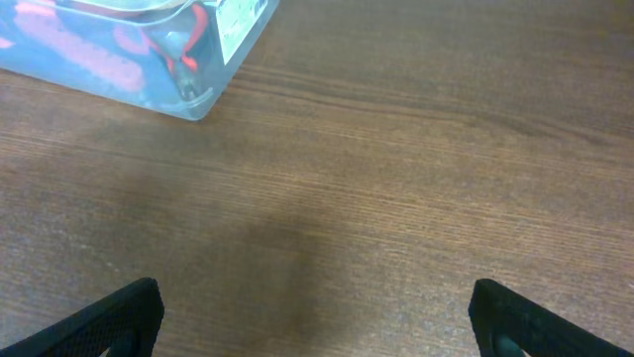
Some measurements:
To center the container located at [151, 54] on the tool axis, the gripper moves 99 mm to the left and 59 mm up.
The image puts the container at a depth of 192 mm.
